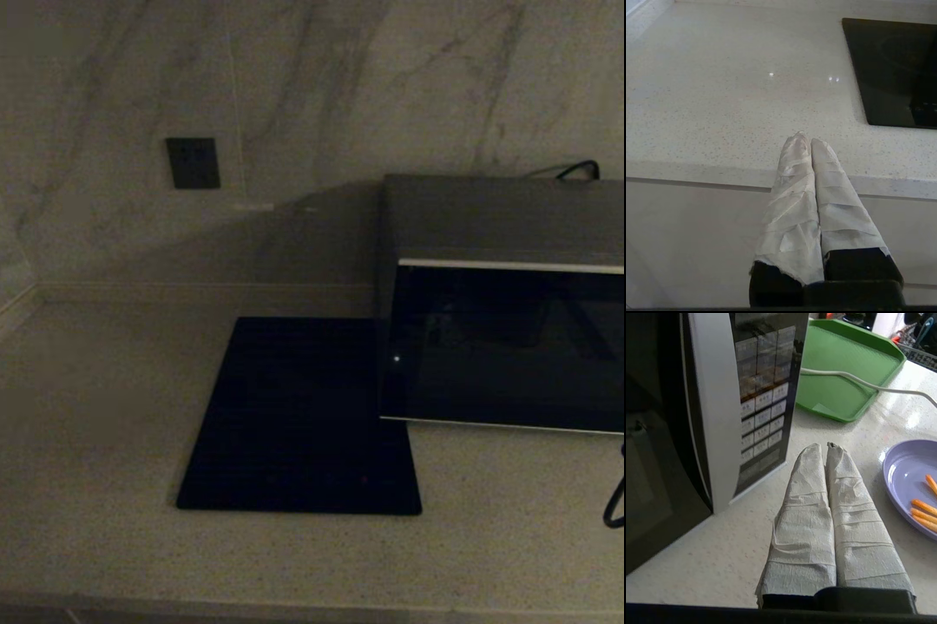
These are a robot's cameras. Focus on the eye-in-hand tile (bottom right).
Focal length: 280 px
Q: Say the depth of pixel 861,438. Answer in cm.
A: 46.8
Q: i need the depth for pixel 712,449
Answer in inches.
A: 8.2
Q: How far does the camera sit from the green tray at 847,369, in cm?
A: 61.4
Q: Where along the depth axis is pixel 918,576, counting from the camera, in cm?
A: 31.9
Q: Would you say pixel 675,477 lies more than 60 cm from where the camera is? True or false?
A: false
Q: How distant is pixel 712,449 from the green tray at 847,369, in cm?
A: 49.5
